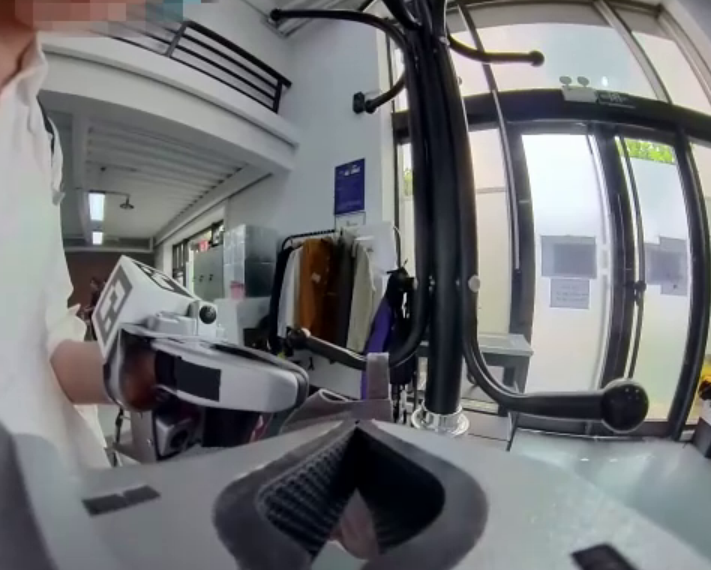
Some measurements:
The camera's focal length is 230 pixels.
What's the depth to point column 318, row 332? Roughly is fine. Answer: approx. 149cm
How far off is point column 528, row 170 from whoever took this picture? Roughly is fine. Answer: approx. 142cm
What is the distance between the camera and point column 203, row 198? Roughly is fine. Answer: approx. 321cm
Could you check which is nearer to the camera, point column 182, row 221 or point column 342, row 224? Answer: point column 342, row 224
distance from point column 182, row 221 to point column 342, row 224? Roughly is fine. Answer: approx. 380cm
